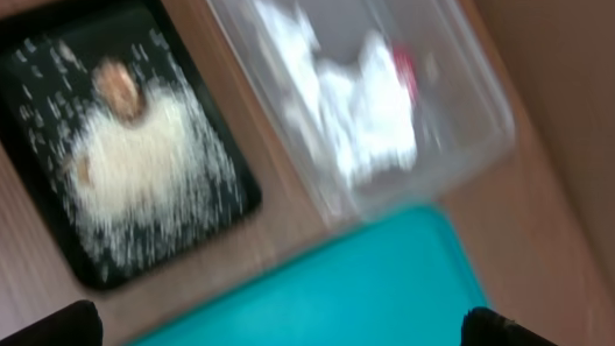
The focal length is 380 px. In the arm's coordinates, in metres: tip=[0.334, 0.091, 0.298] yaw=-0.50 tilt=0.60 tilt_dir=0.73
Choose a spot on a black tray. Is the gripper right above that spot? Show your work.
Black tray: pixel (110, 22)
Going straight down, the gripper lands at: (216, 250)
Offset right in the image ≈ -0.116 m
Offset up in the image ≈ 0.235 m
Image right, in the arm's axes = (cos(yaw), sin(yaw)) = (cos(-0.50), sin(-0.50)) = (0.878, -0.479)
Image up, in the arm's axes = (-sin(yaw), cos(yaw)) = (0.479, 0.878)
Move = offset right · image right + offset up · image up = -0.116 · (0.878, -0.479) + 0.235 · (0.479, 0.878) = (0.011, 0.262) m
New position = tip + move = (0.334, 0.091) + (0.011, 0.262) = (0.345, 0.353) m
Distance to move = √(0.011² + 0.262²) = 0.262 m
Lined up (within 0.02 m)? 0.262 ≥ 0.02, so no
